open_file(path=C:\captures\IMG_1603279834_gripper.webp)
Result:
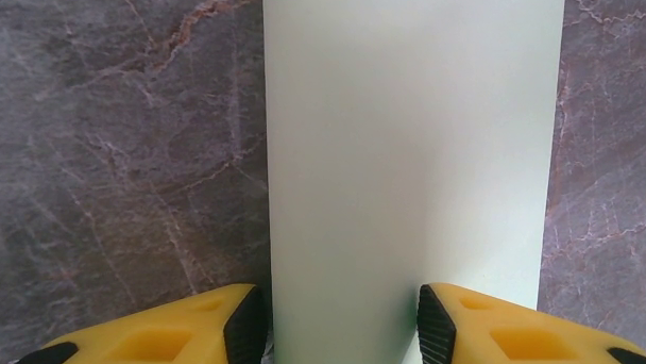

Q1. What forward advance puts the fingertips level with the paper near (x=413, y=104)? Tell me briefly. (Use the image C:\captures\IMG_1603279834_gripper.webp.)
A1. About 1.9 cm, forward only.

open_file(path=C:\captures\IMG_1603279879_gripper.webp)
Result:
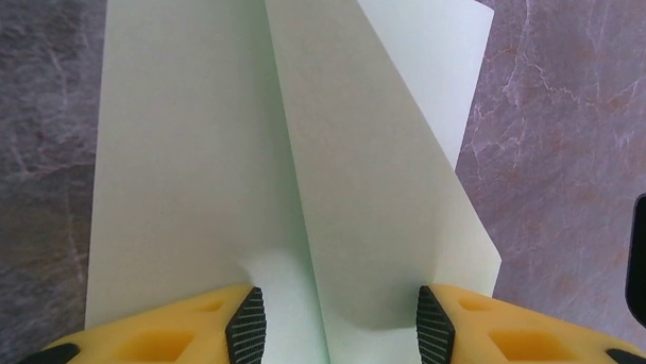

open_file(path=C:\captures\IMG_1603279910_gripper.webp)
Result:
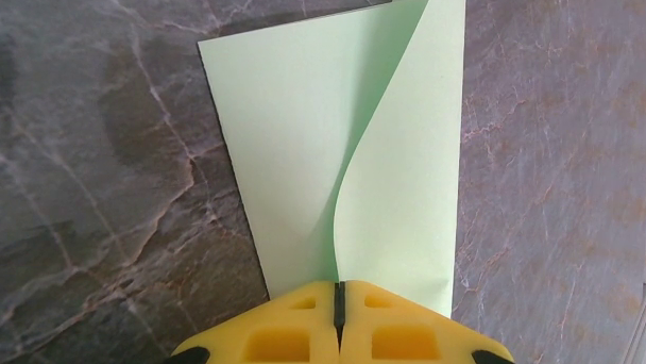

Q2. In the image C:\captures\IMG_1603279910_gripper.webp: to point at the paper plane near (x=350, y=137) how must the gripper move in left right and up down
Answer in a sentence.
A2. Shift 0.2 cm right and 3.2 cm up.

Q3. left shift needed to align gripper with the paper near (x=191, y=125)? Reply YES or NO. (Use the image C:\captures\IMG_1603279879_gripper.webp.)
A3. YES

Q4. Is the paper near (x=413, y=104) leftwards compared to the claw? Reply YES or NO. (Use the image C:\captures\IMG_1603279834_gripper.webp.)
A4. NO

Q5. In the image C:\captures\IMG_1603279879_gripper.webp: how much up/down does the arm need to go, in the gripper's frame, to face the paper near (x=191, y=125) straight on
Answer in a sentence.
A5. Shift 4.3 cm up to line up.

